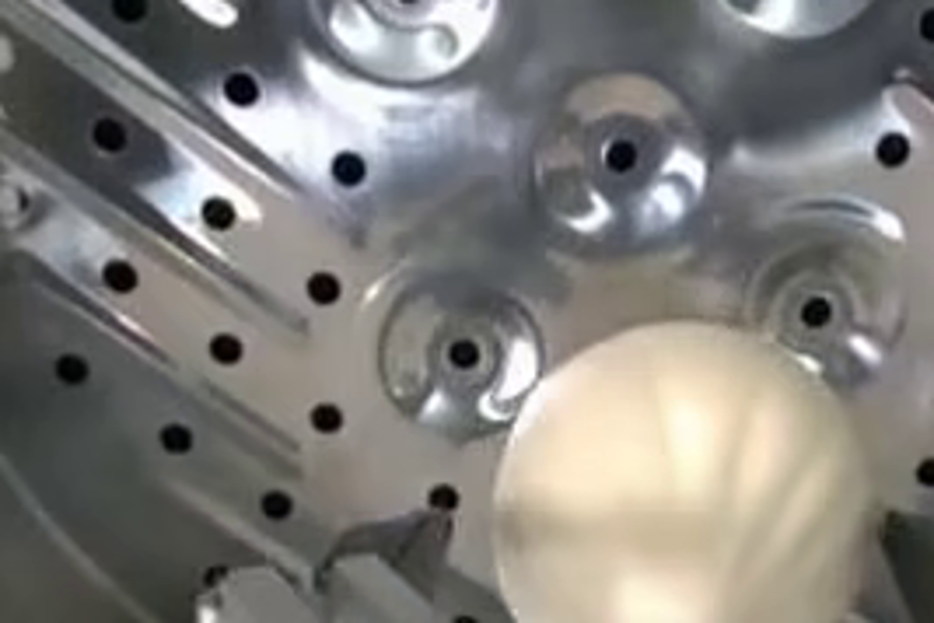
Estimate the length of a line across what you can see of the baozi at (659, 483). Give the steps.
Real size: about 7.9 cm
Edge pixels: (494, 483), (869, 483)
Apparent size = 869 - 494 = 375 px
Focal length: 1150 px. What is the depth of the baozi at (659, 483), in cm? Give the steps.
Distance = focal length * real size / apparent size = 1150 * 7.9 / 375 = 24.2 cm
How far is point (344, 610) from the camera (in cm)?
16.7
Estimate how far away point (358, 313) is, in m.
0.230
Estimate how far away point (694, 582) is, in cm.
23.0
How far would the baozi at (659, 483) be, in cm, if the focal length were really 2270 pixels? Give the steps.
Distance = focal length * real size / apparent size = 2270 * 7.9 / 375 = 47.8 cm
